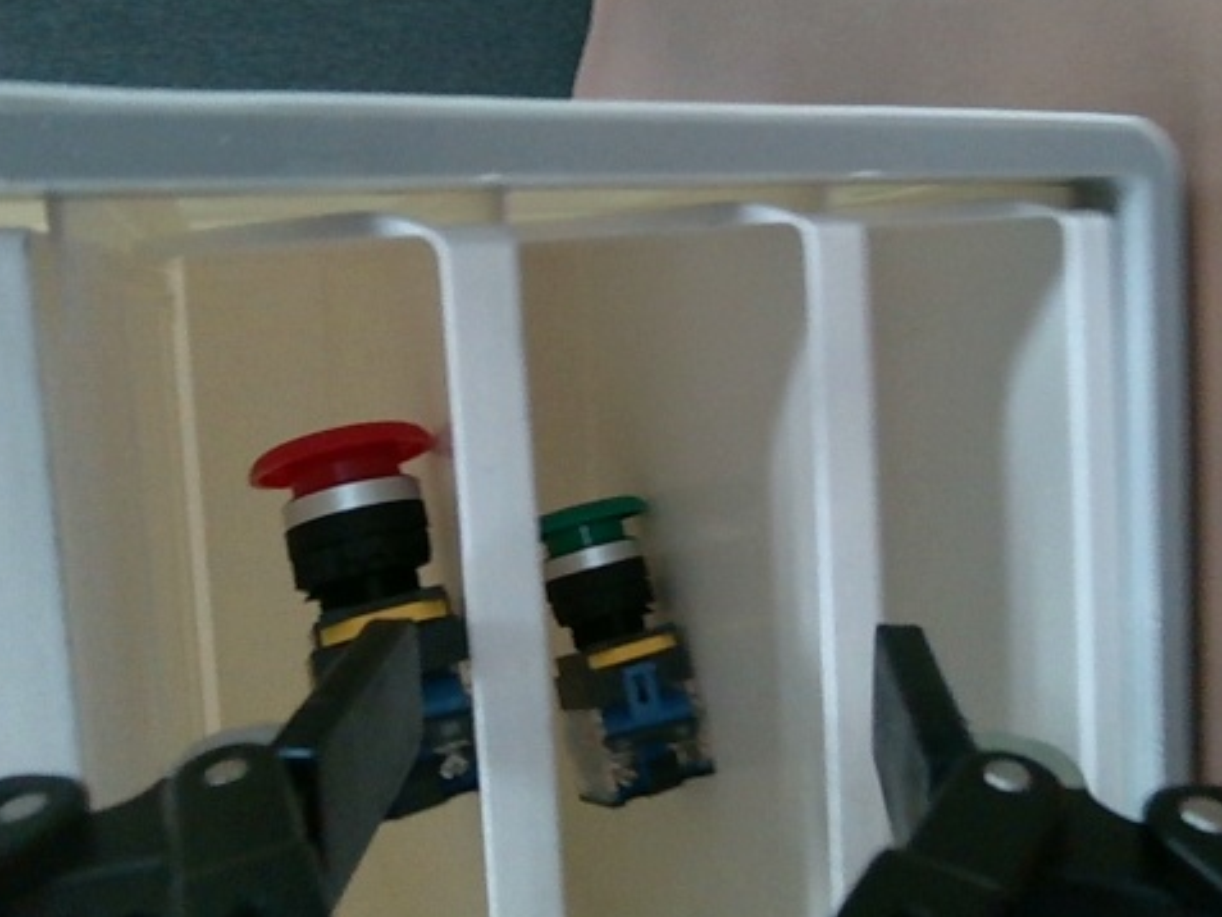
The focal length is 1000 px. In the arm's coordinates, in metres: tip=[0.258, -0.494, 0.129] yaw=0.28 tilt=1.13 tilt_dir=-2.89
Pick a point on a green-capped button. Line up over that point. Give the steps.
Green-capped button: pixel (605, 644)
Going straight down, the gripper lands at: (1153, 580)
Offset right in the picture ~ -0.086 m
Offset up in the picture ~ -0.026 m
Picture right, in the arm's axes = (cos(yaw), sin(yaw)) = (cos(0.28), sin(0.28)) = (0.961, 0.276)
Picture up, in the arm's axes = (-sin(yaw), cos(yaw)) = (-0.276, 0.961)
Move = offset right * picture right + offset up * picture up = -0.086 * (0.961, 0.276) + (-0.026) * (-0.276, 0.961) = (-0.075, -0.049) m
Target = tip + move = (0.258, -0.494) + (-0.075, -0.049) = (0.183, -0.543) m
Length of the move = sqrt((-0.075)**2 + (-0.049)**2) = 0.090 m
Lined up before moving (within 0.02 m)? 0.090 >= 0.02, so no
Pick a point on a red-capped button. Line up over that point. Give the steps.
Red-capped button: pixel (354, 569)
Going straight down, the gripper lands at: (1153, 580)
Offset right in the picture ~ -0.073 m
Offset up in the picture ~ 0.006 m
Picture right, in the arm's axes = (cos(yaw), sin(yaw)) = (cos(0.28), sin(0.28)) = (0.961, 0.276)
Picture up, in the arm's axes = (-sin(yaw), cos(yaw)) = (-0.276, 0.961)
Move = offset right * picture right + offset up * picture up = -0.073 * (0.961, 0.276) + 0.006 * (-0.276, 0.961) = (-0.072, -0.014) m
Target = tip + move = (0.258, -0.494) + (-0.072, -0.014) = (0.186, -0.508) m
Length of the move = sqrt((-0.072)**2 + (-0.014)**2) = 0.073 m
Lined up before moving (within 0.02 m)? 0.073 >= 0.02, so no
